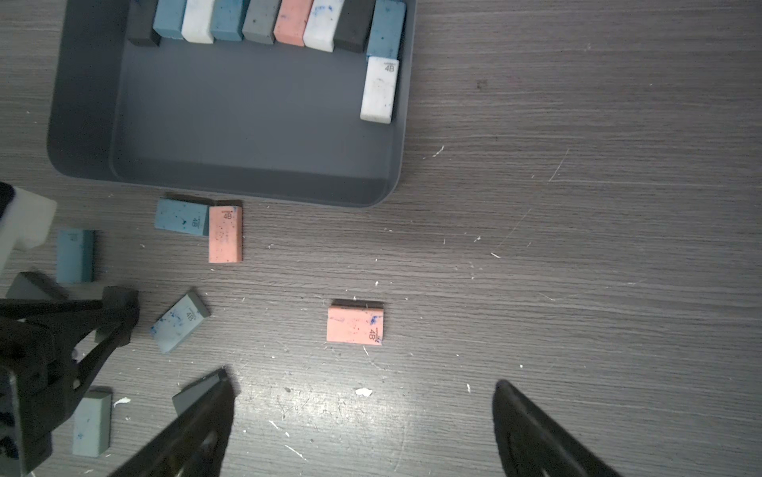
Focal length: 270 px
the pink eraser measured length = 4.4 cm
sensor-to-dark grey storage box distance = 23.2 cm
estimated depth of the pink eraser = 20.8 cm
